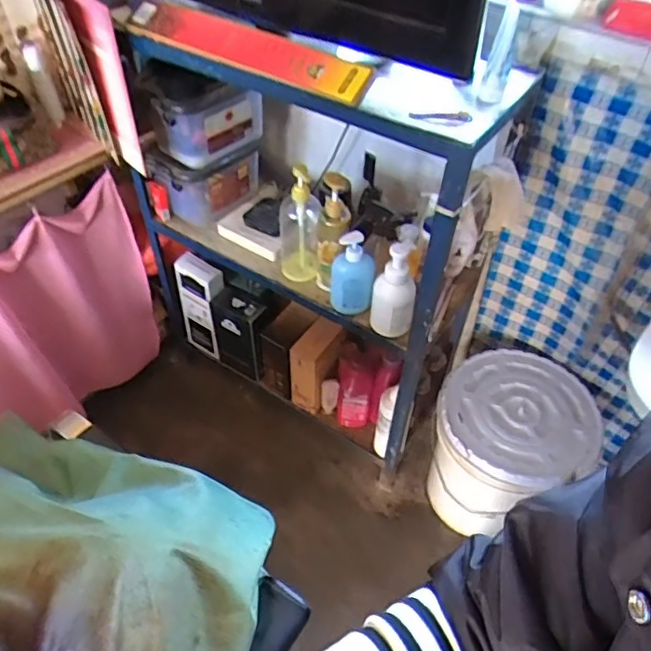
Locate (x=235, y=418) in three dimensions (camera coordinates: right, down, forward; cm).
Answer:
(-27.1, 28.0, 167.1)

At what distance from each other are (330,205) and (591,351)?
0.70 metres

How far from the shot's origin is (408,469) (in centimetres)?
156.0

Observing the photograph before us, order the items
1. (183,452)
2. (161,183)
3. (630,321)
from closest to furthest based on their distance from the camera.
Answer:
(630,321), (161,183), (183,452)

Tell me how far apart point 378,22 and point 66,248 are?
89.7cm

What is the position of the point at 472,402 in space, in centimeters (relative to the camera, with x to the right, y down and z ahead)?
(33.9, 17.9, 128.8)

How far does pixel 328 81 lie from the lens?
0.87 metres

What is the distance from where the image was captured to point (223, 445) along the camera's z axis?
5.336 ft

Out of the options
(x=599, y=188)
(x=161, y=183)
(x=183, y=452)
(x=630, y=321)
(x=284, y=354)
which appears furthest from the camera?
(x=183, y=452)

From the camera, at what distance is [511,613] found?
1.012 feet

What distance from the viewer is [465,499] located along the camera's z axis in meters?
1.33

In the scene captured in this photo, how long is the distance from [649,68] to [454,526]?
110.0 cm

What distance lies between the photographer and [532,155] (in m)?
1.09

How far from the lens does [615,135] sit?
1009mm

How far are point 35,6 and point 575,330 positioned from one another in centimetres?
137.8

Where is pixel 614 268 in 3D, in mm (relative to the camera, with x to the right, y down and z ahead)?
(589, -117, 1137)

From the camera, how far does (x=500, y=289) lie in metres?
1.38

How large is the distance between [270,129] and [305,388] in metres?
0.70

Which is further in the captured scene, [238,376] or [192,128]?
[238,376]

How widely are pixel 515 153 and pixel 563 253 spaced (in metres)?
0.27

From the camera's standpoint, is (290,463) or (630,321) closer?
(630,321)

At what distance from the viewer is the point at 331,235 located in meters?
1.13

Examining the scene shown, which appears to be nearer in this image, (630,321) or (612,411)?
(630,321)
